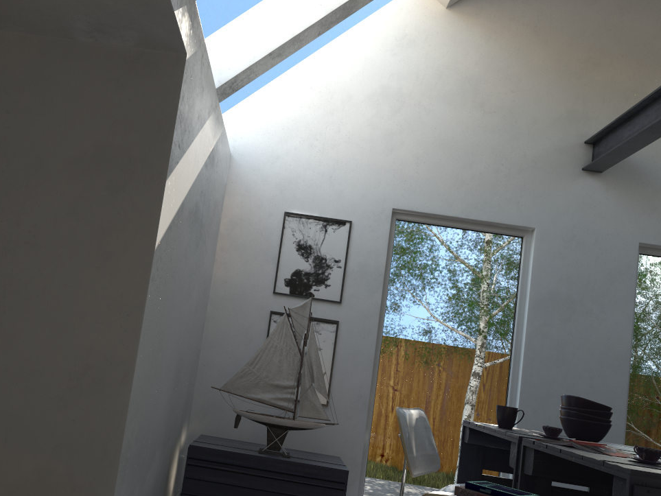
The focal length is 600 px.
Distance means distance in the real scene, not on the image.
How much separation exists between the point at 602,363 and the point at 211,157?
2898 millimetres

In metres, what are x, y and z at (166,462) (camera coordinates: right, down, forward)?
(-0.92, 1.19, 3.17)

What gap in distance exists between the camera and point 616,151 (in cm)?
408

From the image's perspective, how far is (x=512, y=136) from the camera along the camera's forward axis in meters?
4.46

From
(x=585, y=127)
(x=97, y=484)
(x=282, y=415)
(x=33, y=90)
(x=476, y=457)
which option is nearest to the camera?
(x=97, y=484)

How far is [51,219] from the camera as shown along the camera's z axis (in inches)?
90.4

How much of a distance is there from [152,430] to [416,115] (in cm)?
289

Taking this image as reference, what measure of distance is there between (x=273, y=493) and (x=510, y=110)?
308 centimetres

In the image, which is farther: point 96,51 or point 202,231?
point 202,231

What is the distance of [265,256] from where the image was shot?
4151 millimetres

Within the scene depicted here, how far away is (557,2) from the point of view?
15.4 feet

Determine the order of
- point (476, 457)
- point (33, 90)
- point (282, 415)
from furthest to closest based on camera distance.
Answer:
point (282, 415)
point (476, 457)
point (33, 90)

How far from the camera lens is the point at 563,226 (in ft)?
14.3

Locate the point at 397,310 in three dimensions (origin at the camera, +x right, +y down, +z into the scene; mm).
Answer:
(454, 439, 4250)

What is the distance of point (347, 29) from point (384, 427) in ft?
33.5

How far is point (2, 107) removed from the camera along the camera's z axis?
2.37 metres

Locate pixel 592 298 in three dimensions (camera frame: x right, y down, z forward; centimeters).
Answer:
(175, 35, 429)

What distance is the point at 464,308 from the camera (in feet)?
14.1

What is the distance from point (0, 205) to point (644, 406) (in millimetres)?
4121

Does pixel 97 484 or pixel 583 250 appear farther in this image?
pixel 583 250

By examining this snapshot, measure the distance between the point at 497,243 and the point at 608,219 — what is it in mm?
743

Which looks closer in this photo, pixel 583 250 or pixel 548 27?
pixel 583 250

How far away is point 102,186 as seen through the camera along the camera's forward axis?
234 cm
